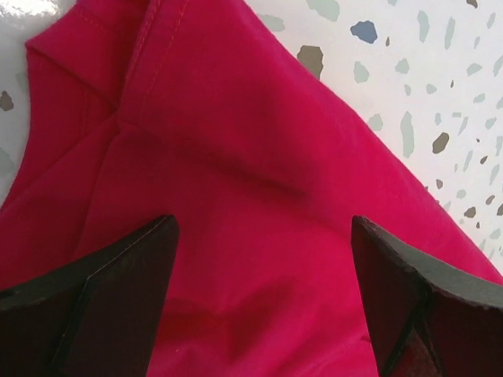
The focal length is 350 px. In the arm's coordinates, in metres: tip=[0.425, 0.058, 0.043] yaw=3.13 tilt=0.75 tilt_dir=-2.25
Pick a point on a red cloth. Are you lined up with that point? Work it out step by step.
Red cloth: pixel (241, 215)
Where the gripper would land, going straight down: (240, 204)
Error right in the image: about 0.001 m
Error up in the image: about -0.007 m
Image right, in the arm's axes = (cos(yaw), sin(yaw)) = (cos(3.13), sin(3.13)) = (-1.000, 0.012)
Image up, in the arm's axes = (-sin(yaw), cos(yaw)) = (-0.012, -1.000)
Move = error right * image right + error up * image up = 0.001 * (-1.000, 0.012) + (-0.007) * (-0.012, -1.000) = (-0.001, 0.007) m
Target = tip + move = (0.425, 0.058) + (-0.001, 0.007) = (0.424, 0.065) m
Length of the move = sqrt((-0.001)^2 + 0.007^2) = 0.007 m
Lined up (within 0.02 m)? 0.007 < 0.02, so yes
